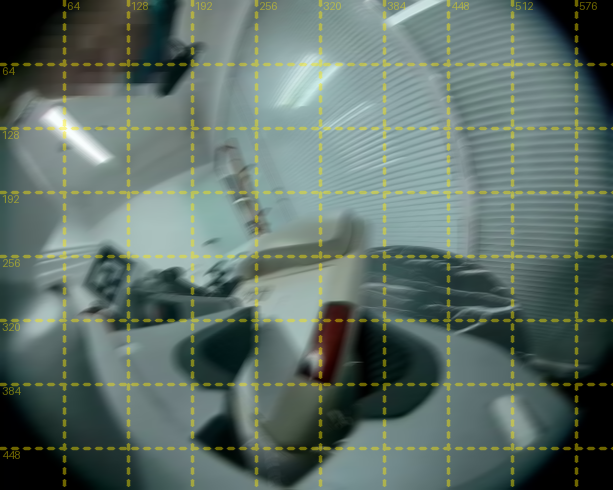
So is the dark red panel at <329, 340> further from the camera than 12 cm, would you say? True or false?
False.
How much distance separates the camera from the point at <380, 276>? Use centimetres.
48.0
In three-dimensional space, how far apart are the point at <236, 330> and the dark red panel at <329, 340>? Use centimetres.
4.7
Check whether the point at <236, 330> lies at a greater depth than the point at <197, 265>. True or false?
False.
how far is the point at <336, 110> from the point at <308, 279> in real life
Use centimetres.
74.2
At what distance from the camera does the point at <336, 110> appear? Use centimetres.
49.8
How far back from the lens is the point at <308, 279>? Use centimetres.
9.4
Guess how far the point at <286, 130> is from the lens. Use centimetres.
76.6
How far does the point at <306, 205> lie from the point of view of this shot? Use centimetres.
100.8
